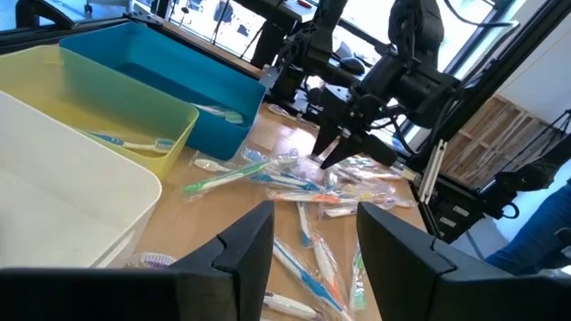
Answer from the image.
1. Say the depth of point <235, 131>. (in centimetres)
Approximately 38.7 cm.
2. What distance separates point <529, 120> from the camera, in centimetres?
Somewhere near 308.0 cm.
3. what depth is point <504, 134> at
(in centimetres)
The camera is 320.2 cm from point <504, 134>.
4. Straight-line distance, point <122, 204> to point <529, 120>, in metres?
The distance is about 3.974 m.
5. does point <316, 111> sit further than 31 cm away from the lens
Yes
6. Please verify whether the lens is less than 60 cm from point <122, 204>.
Yes
